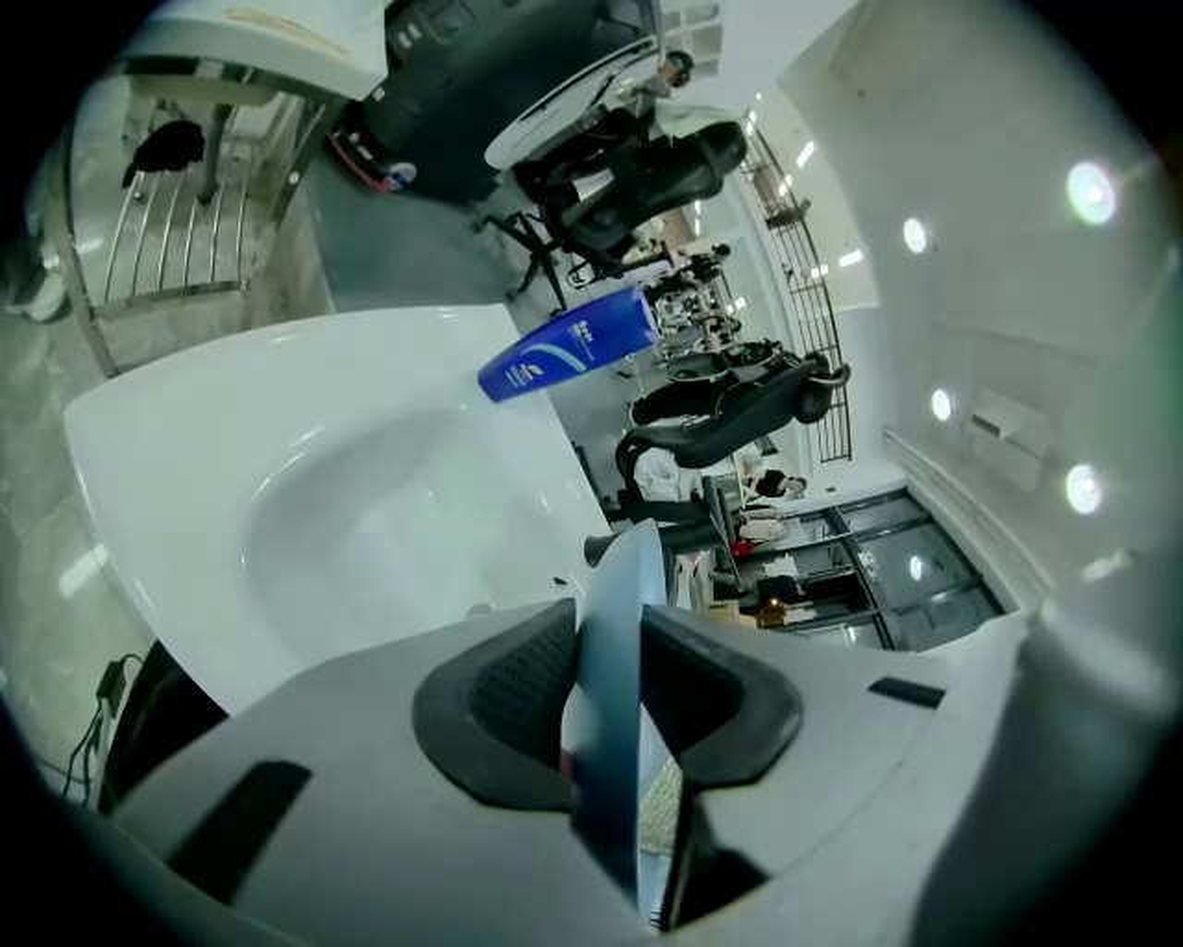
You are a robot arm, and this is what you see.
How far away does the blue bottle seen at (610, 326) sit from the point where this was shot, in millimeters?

204 mm

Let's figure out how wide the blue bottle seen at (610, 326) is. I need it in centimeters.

5.0 cm

